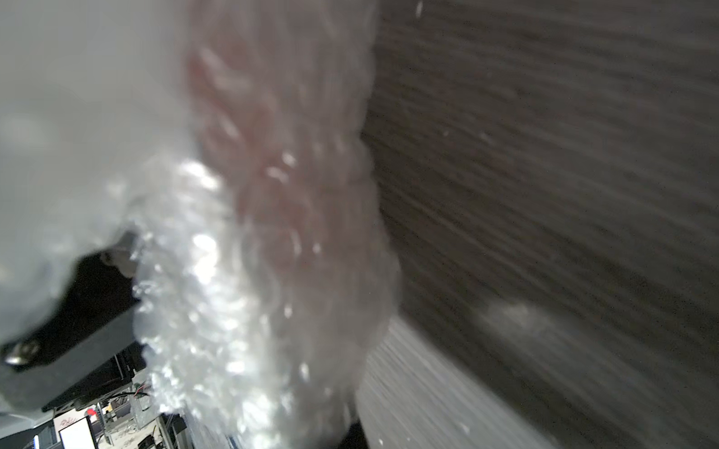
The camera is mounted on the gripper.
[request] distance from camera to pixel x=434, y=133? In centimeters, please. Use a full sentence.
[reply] From the viewpoint of this photo, pixel x=434, y=133 is 8 centimetres away.
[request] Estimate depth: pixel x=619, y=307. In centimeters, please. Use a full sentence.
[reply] Seen from the camera, pixel x=619, y=307 lies at a depth of 6 centimetres.
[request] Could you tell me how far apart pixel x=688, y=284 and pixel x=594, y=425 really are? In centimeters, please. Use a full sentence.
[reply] A straight line from pixel x=688, y=284 to pixel x=594, y=425 would be 4 centimetres long.
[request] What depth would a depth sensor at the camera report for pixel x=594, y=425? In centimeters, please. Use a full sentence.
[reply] Pixel x=594, y=425 lies at roughly 7 centimetres from the camera.
